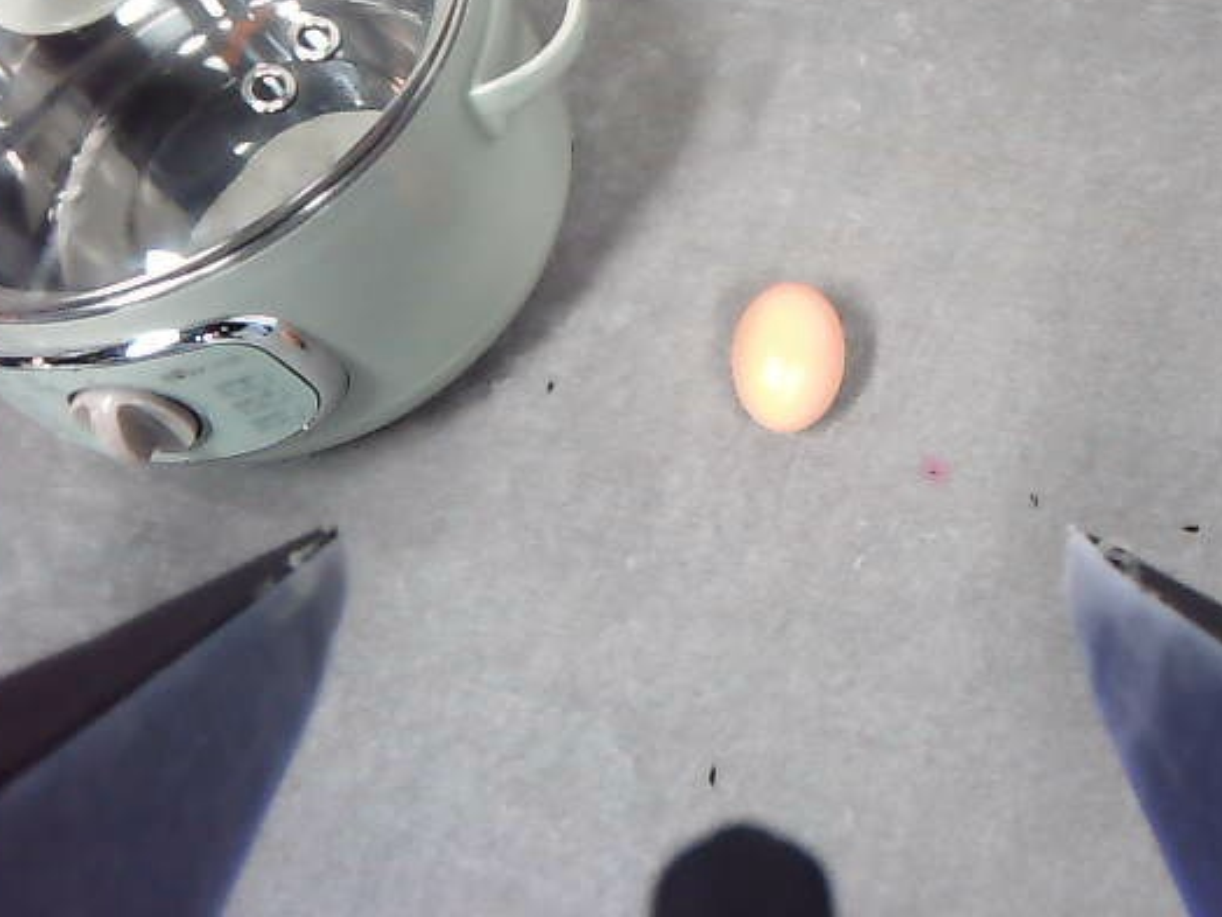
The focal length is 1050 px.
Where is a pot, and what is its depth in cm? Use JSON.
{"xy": [274, 136], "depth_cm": 49.3}
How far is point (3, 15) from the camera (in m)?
0.334
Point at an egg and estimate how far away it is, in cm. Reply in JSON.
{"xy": [791, 339], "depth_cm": 38.4}
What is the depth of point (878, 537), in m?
0.385
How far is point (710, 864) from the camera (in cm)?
34.4
